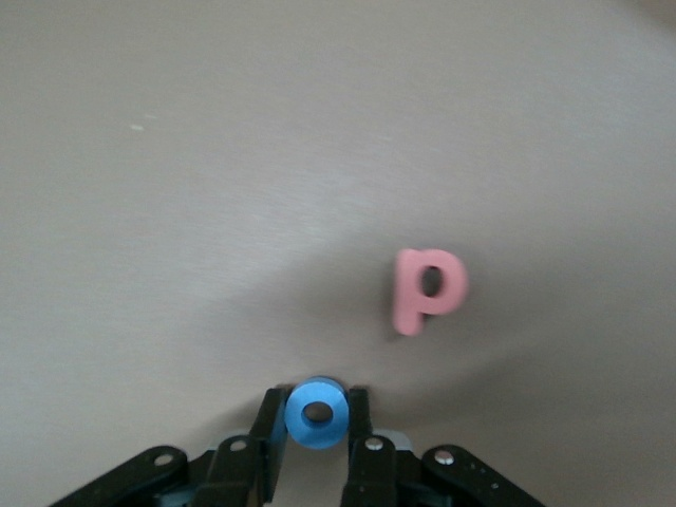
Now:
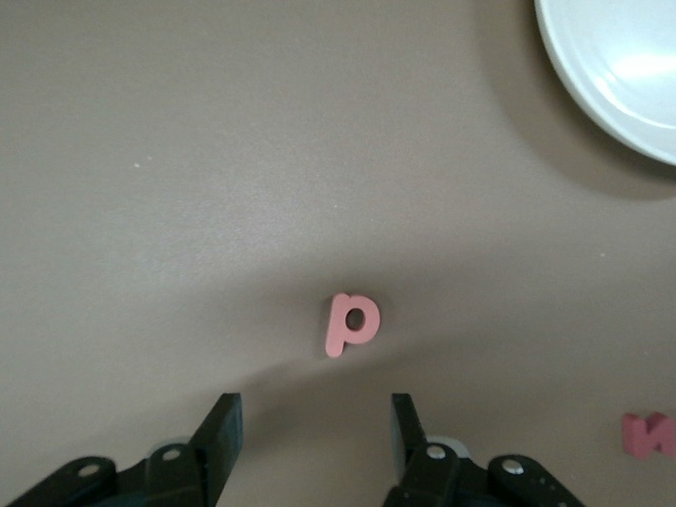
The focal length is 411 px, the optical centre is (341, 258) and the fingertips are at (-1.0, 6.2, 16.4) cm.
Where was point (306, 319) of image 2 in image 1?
[370, 292]
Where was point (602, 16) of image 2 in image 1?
out of view
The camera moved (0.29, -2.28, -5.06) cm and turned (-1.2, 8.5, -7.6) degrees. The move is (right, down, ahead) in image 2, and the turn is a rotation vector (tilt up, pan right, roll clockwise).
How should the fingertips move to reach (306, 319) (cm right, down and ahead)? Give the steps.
In image 1: (370, 292)
Lens distortion: small
Without the rotation = (370, 292) rotated by (1.2, -8.5, 7.6) degrees = (305, 283)
Disparity in y = 283 − 319 = -36 px
Pixels from centre = 283 − 258 = 25 px
Depth = (focal length × move down − pixels from centre × move ahead) ÷ disparity = (411 × (-2.28) − 25 × (-5.06)) ÷ (-36) = (-937.08 − (-126.5)) ÷ (-36) = -810.58 ÷ (-36) = 22.5 cm
Right of the camera = (x − centre x) × depth ÷ focal length = (306 − 341) × 22.5 ÷ 411 = -1.9 cm
Down from the camera = (y − centre y) × depth ÷ focal length = (319 − 258) × 22.5 ÷ 411 = 3.3 cm
Offset = (right, down, depth) − fingertips = (-1.9, 3.3, 22.5) − (-1.0, 6.2, 16.4) = (-0.9, -2.9, 6.1) cm
Would closing now pinch that exact spot? no
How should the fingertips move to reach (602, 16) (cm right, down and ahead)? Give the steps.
In image 1: out of view, so can't triangulate
Estimated depth ≈ 22.4 cm
Right of the camera ≈ 14.4 cm
Down from the camera ≈ -13.3 cm
Offset = (right, down, depth) − fingertips = (14.4, -13.3, 22.4) − (-1.0, 6.2, 16.4) = (15.4, -19.5, 6.0) cm
Would closing now pinch that exact spot? no
